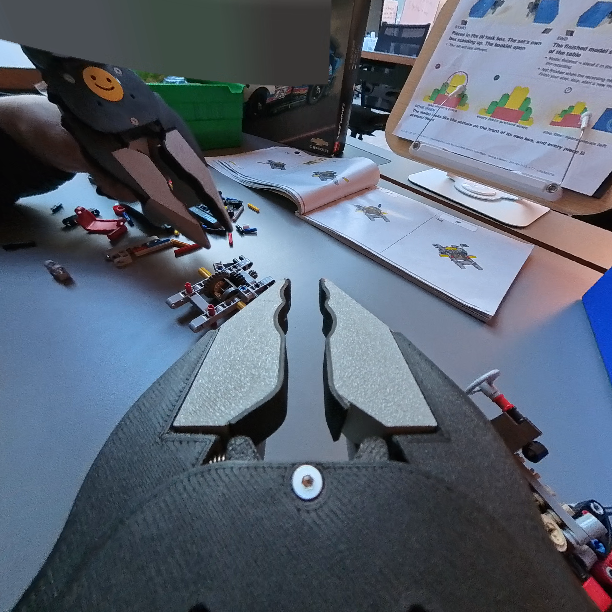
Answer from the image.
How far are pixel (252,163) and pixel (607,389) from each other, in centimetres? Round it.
55 centimetres.

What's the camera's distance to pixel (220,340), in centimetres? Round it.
9 centimetres.

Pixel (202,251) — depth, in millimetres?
289 millimetres.

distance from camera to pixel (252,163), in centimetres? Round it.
48 centimetres.

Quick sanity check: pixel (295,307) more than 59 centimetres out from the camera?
No.

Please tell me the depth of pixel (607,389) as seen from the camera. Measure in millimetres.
214 millimetres.

